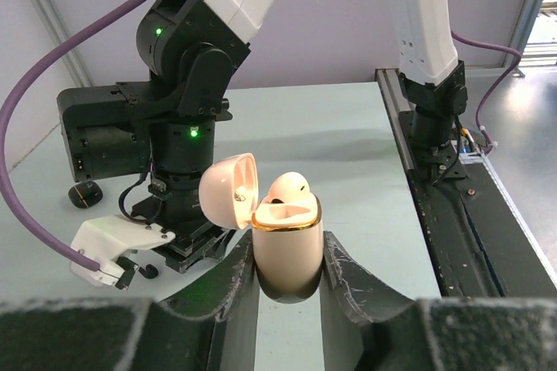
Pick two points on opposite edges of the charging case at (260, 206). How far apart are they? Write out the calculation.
Physical size ~ 4.9 cm
Edges: (225, 160), (318, 281)
Size in the image = sqrt((318 - 225)**2 + (281 - 160)**2) = 153 px
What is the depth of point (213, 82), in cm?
27.1
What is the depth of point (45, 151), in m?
0.675
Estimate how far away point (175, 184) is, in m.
0.309
